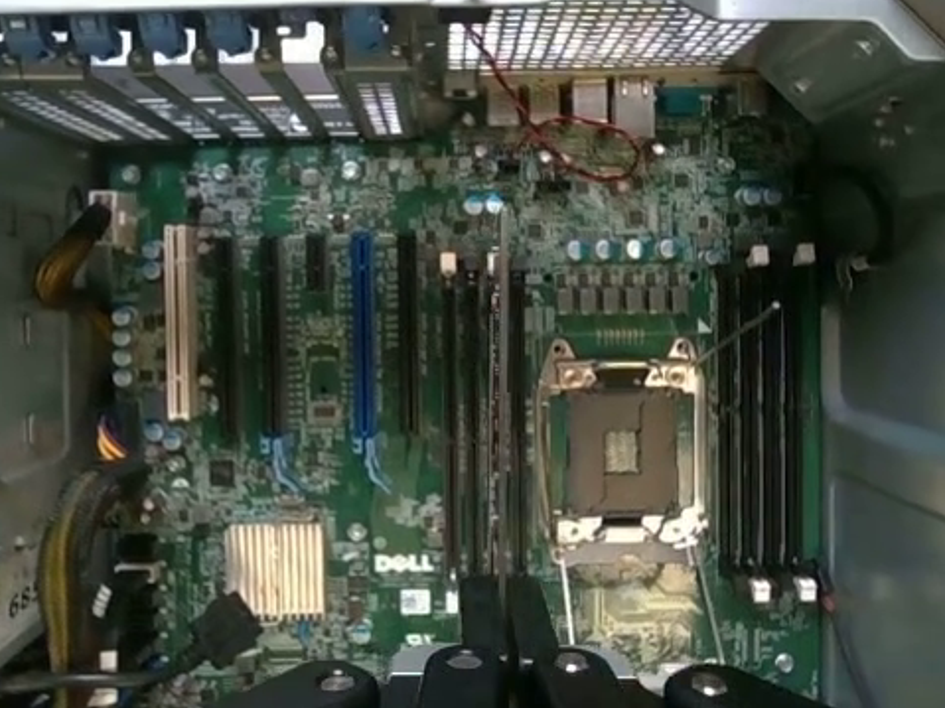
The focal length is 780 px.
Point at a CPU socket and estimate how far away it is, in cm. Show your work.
Pixel: (618, 421)
Edges: (621, 359), (621, 559)
Span in pixels = 559 - 359 = 200 px
True span: about 8.9 cm
Depth = focal length * true span / span in pixels = 780 * 8.9 / 200 = 34.7 cm
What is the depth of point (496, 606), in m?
0.12
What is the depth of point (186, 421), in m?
0.36
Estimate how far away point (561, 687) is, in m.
0.09
